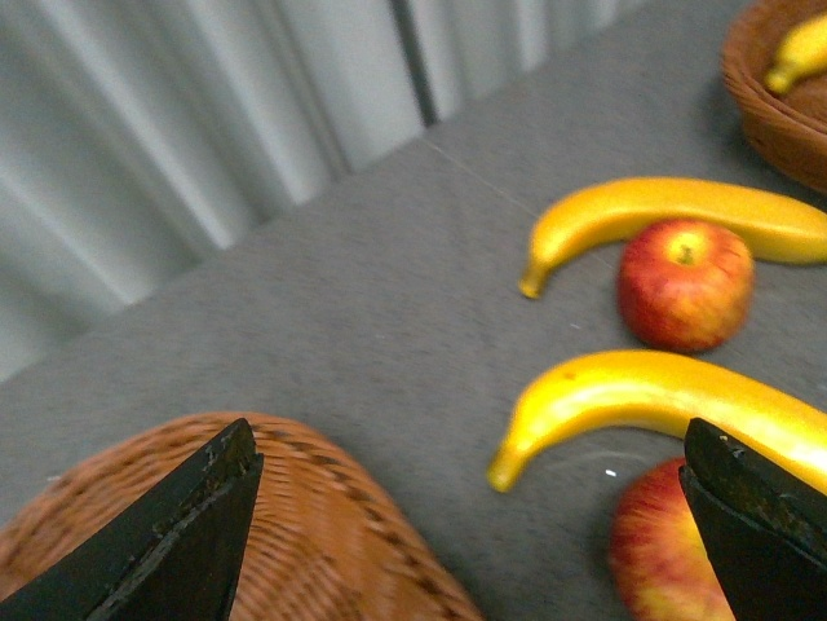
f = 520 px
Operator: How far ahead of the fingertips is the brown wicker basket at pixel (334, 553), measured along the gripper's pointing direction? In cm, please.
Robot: 8 centimeters along the approach axis.
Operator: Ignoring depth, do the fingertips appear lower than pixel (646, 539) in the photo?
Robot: No.
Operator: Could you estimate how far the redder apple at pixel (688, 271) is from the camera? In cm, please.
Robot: Roughly 26 centimeters.
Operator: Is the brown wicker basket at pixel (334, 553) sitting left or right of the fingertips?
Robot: From what I can see, left.
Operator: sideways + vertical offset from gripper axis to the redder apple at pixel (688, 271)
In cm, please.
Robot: Aligning the claw with the redder apple at pixel (688, 271) in the gripper's own frame takes 13 centimeters right and 4 centimeters down.
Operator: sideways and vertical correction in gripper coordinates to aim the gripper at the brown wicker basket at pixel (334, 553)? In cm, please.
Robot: It's 5 centimeters left and 16 centimeters down in the gripper's frame.
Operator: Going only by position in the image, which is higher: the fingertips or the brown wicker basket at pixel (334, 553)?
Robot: In the image, the fingertips appear higher than the brown wicker basket at pixel (334, 553).
